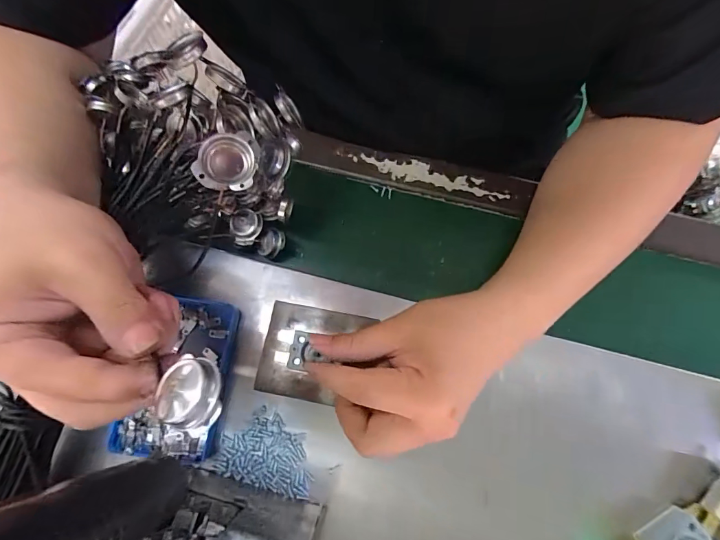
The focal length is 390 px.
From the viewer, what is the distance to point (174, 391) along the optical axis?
144mm

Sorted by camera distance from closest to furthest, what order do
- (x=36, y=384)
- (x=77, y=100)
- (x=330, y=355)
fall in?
(x=36, y=384) → (x=330, y=355) → (x=77, y=100)

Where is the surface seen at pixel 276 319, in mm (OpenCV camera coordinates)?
(-61, 36, 285)

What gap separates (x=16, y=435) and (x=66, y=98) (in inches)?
9.21

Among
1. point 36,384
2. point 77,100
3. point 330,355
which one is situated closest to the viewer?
point 36,384

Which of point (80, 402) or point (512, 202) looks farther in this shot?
point (512, 202)

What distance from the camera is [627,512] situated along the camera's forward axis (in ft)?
0.903

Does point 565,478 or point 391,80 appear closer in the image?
point 565,478

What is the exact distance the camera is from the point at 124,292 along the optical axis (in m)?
0.180

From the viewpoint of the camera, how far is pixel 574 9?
0.271 metres

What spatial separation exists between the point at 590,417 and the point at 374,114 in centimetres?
30.8

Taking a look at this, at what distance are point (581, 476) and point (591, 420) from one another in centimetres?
4.2

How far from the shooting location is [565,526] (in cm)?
28.2

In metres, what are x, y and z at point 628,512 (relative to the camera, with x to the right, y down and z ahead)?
(0.188, 0.170, 0.275)

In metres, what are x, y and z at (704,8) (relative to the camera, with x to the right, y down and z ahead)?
(0.199, -0.151, 0.227)

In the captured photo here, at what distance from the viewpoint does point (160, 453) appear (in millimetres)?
276

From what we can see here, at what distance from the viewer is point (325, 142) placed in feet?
1.199

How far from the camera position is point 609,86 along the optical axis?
0.276 metres

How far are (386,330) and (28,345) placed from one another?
0.568 ft

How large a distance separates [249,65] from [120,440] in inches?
11.73

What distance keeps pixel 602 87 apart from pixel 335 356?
264 millimetres

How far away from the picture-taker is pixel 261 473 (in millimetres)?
279

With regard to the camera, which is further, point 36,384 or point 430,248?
point 430,248
